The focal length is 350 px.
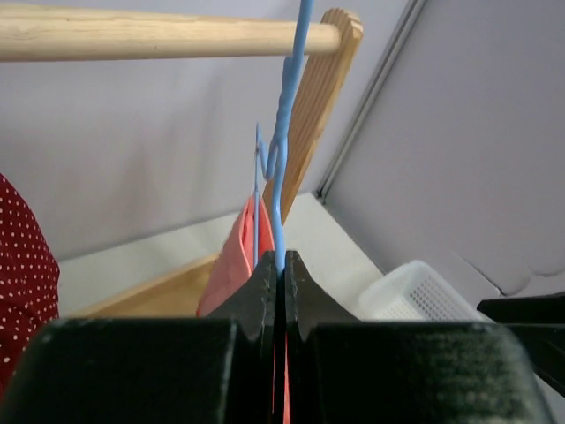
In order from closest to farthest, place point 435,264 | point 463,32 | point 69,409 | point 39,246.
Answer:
point 69,409 < point 39,246 < point 463,32 < point 435,264

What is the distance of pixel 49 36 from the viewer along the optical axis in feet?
0.585

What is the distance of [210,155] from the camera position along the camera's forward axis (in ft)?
2.386

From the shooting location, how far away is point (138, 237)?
2.540 ft

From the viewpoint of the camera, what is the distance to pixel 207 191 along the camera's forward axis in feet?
2.631

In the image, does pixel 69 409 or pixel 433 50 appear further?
pixel 433 50

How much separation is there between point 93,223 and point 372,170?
0.700 m

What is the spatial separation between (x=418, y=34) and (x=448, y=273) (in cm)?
57.1

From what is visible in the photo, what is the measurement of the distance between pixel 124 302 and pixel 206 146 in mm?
336

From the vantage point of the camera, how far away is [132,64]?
502 mm

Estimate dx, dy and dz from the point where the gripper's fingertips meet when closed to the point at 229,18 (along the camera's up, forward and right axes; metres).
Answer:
(0.160, 0.099, -0.039)

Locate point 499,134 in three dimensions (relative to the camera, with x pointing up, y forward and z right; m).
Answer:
(0.164, 0.700, 0.438)

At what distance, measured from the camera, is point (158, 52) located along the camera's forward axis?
22.2 centimetres

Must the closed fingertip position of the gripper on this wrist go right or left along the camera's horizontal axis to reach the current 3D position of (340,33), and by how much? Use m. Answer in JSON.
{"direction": "right", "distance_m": 0.056}

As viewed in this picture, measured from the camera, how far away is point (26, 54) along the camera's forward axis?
0.584 feet

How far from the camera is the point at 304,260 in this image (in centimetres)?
88.3

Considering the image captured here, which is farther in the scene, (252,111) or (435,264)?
(435,264)

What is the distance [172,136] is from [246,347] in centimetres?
64.4

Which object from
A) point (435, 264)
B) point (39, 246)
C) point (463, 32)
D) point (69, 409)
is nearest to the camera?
point (69, 409)

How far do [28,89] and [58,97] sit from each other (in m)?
0.035

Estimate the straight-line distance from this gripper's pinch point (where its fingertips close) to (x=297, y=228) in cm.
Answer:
80.3

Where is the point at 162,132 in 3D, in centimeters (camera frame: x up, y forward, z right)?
(14.8, 61.6, -22.0)

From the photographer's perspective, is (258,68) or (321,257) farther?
(321,257)

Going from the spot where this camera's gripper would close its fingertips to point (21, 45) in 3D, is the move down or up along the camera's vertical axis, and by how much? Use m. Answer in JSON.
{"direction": "up", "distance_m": 0.104}

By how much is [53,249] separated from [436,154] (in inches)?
33.27

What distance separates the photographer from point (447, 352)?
32 mm

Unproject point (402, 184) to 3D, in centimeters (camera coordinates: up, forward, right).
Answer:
(8.0, 90.2, 30.5)
